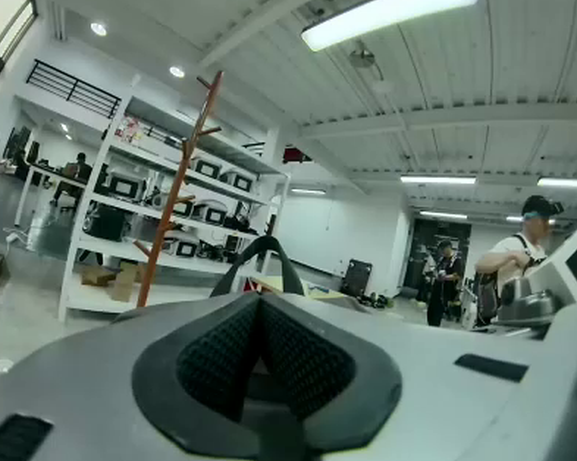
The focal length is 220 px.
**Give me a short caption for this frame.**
Wrist-cam view of a white workshop

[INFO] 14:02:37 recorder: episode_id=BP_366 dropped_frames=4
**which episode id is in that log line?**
BP_366

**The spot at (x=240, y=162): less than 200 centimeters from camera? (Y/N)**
N

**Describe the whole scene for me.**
A low, wide-angle view across a pale surface in a bright white room, with a dark gripper-like part in the foreground. On the left are white shelves full of equipment and a brown wooden coat stand. Two people stand on the right, the nearer one wearing a cap and something on his head, under a white ribbed ceiling with strip lights.

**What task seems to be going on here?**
Unclear; gripper holds nothing obvious

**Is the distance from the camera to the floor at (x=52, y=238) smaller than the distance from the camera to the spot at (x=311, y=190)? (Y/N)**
Y

